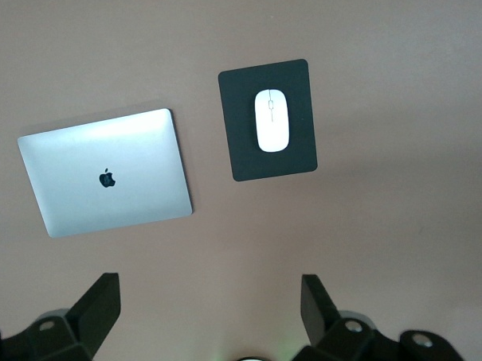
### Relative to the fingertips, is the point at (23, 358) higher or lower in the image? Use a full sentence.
In the image, the point at (23, 358) appears lower than the fingertips.

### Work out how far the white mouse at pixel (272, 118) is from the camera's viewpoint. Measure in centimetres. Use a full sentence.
From the viewpoint of this photo, the white mouse at pixel (272, 118) is 55.3 centimeters away.

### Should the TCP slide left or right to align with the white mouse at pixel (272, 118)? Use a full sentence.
In the photo, the white mouse at pixel (272, 118) is found to the right of the gripper.

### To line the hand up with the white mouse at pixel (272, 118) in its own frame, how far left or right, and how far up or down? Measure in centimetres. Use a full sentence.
Aligning the claw with the white mouse at pixel (272, 118) in the gripper's own frame takes 8.6 centimeters right and 12.7 centimeters up.

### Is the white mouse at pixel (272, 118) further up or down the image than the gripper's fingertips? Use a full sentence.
In the image, the white mouse at pixel (272, 118) appears further up.

